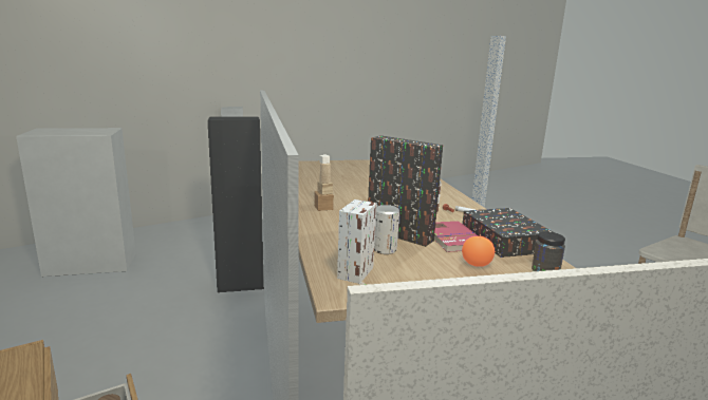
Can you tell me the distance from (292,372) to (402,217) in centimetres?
53.7

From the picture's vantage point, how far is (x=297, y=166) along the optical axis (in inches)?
33.22

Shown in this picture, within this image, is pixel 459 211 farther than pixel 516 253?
Yes

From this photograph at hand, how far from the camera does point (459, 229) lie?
1386mm

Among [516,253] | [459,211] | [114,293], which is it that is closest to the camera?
[516,253]

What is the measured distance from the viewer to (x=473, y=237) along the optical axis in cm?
118.4

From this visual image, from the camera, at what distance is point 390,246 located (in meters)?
1.23

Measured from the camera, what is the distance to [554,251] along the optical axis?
1122mm

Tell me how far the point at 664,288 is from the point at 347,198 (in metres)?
1.11

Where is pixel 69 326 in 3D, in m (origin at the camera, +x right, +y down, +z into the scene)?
(-1.420, 0.633, 2.255)

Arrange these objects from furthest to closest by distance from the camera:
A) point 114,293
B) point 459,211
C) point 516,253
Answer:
point 114,293 > point 459,211 > point 516,253

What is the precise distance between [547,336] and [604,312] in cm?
9.5

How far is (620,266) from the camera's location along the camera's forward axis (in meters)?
0.69

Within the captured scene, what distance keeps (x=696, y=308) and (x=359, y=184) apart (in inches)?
50.35

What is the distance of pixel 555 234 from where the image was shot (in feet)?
3.79

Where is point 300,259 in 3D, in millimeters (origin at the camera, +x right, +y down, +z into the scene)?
(-142, 158, 1221)

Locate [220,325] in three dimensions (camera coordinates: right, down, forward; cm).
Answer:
(-68.0, 63.9, 232.2)

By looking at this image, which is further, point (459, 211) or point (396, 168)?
point (459, 211)

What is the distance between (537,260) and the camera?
115.2cm

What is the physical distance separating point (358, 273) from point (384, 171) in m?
0.36

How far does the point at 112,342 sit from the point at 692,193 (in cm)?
298.0

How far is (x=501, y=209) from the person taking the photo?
1.45 metres
